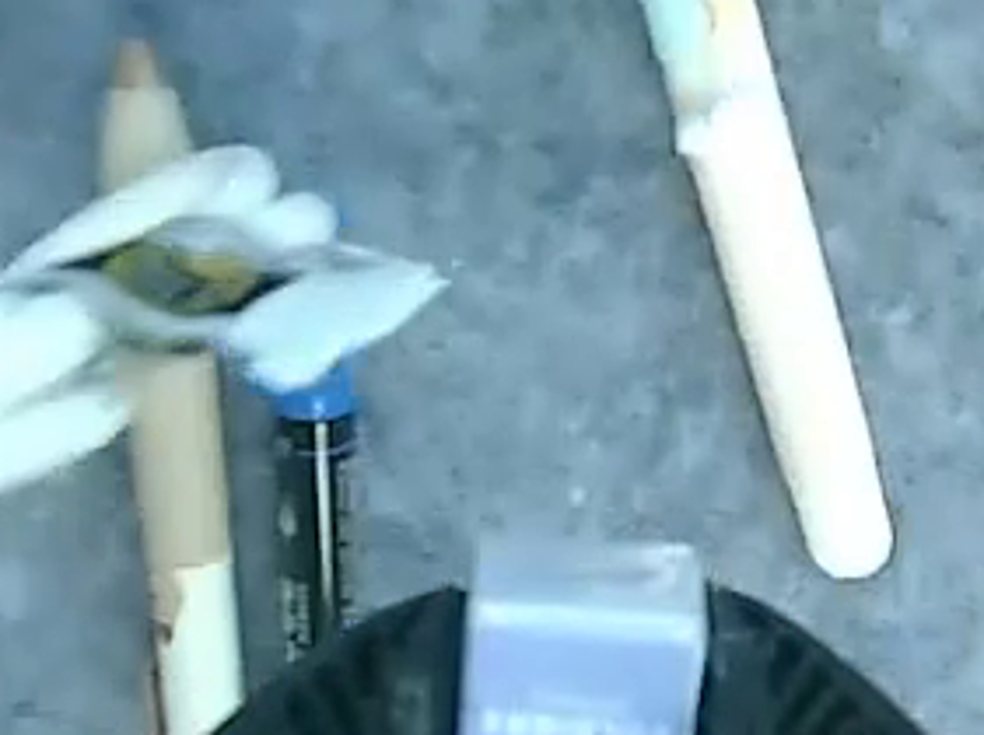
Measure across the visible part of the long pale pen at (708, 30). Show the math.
Physical span ~ 1.2 cm
Endpoints: (652, 47), (756, 17)
Span in the image = sqrt((756 - 652)**2 + (47 - 17)**2) = 108 px
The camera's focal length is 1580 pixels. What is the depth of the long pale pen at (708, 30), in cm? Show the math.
Depth = focal length * physical span / span in the image = 1580 * 1.2 / 108 = 17.6 cm
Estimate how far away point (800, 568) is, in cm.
21.5
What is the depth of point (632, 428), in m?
0.21
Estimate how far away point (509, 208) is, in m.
0.20
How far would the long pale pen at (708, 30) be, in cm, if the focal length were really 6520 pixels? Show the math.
Depth = focal length * physical span / span in the image = 6520 * 1.2 / 108 = 72.4 cm
